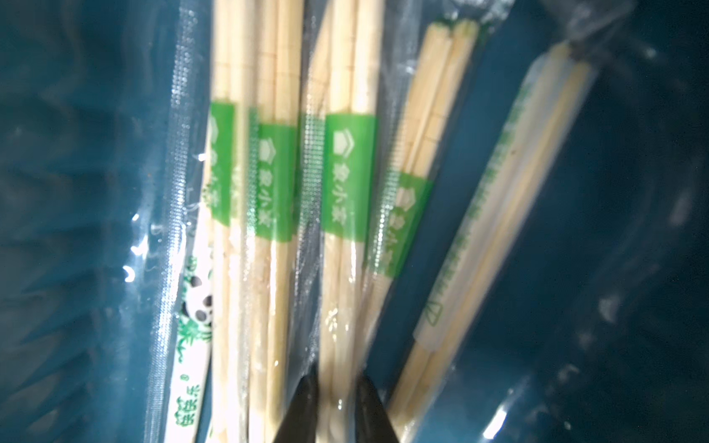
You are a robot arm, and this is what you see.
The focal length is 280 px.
Input: Quick one: depth of the chopsticks at (350, 169)?
Options: 0.015 m | 0.068 m | 0.032 m | 0.007 m
Output: 0.068 m
Input: In terms of depth, which comes first from the camera: the spot at pixel (264, 140) or the spot at pixel (105, 344)?
Options: the spot at pixel (264, 140) | the spot at pixel (105, 344)
Output: the spot at pixel (264, 140)
Input: Where along the depth axis is the spot at pixel (133, 426), counting from the camera?
Options: 0.461 m | 0.107 m | 0.175 m | 0.284 m
Output: 0.107 m
